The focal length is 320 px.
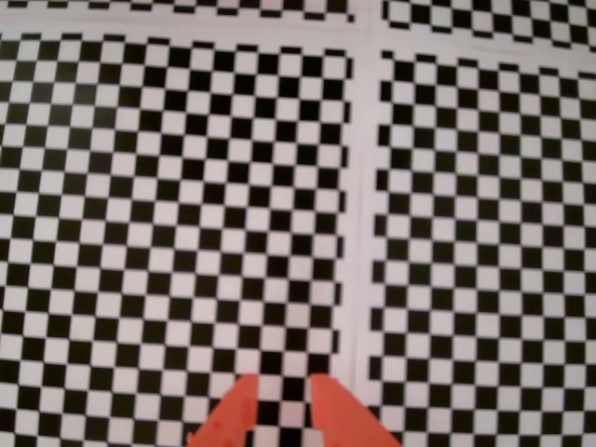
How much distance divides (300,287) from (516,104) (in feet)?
0.312

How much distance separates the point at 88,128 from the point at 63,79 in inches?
0.69

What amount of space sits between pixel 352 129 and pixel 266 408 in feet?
0.303

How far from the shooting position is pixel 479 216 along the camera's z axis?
10.7cm

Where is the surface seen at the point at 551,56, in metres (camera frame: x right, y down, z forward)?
(0.089, -0.060, 0.110)

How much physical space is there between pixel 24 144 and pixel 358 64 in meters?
0.109

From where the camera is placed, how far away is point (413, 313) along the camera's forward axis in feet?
0.341

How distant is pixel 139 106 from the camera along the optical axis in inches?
4.03

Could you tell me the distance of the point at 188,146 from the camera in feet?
0.337

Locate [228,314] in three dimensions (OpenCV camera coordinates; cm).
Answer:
(-2.1, 2.7, 10.1)

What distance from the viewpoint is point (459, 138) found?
0.108 meters

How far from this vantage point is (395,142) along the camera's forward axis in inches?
4.19

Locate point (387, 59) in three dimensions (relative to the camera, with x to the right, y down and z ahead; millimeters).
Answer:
(30, -56, 108)

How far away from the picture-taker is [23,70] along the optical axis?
0.101m

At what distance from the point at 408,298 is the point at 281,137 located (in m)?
0.066

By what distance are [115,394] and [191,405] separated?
0.023m

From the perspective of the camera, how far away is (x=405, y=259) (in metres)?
0.105

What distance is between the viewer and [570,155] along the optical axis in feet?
0.358
